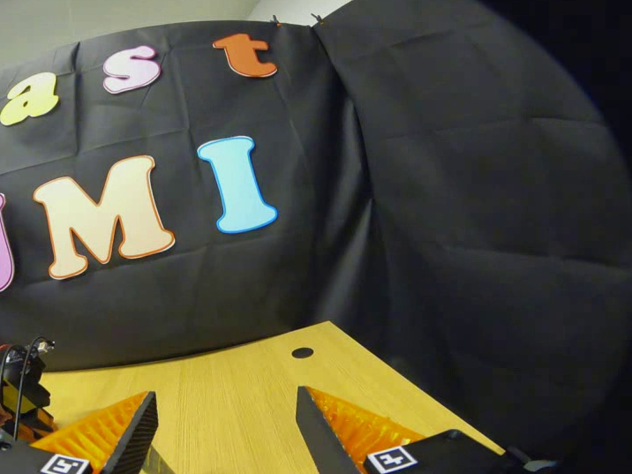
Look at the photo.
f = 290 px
| sensor-to-point at (432, 300) distance (cm) | 83 |
| the point at (31, 304) camera distance (cm) | 47 |
| the point at (21, 98) depth (cm) | 48 |
| nearer of the point at (368, 308) and the point at (290, 348) | point at (290, 348) |
